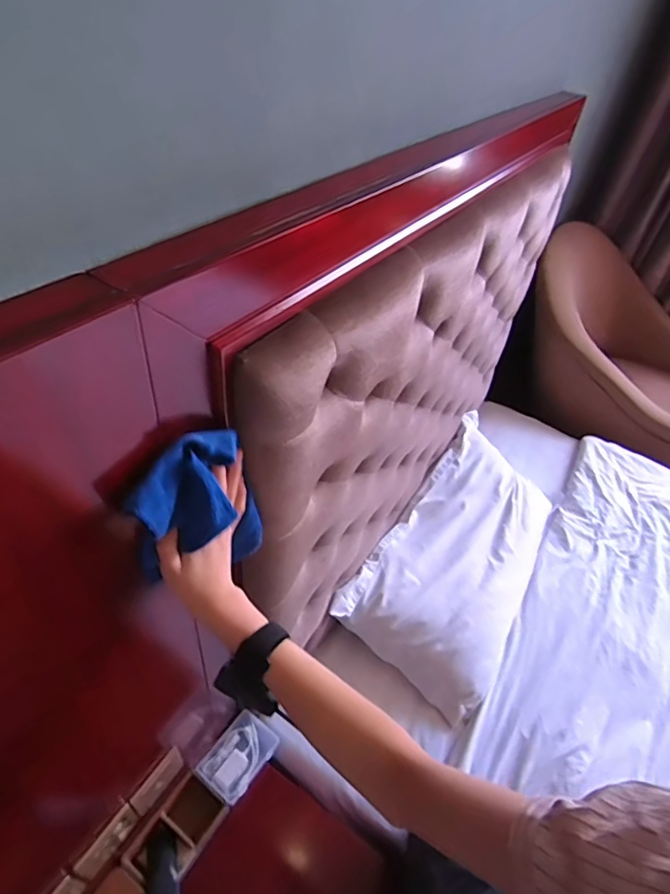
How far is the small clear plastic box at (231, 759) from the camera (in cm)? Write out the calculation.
Edges: (266, 724), (210, 792)
True span ≈ 15.9 cm
Span in pixels = √((266 - 210)² + (792 - 724)²) = 88 px
Focal length ≈ 520 px
Distance = focal length × true span / span in pixels = 520 × 15.9 / 88 = 94.0 cm
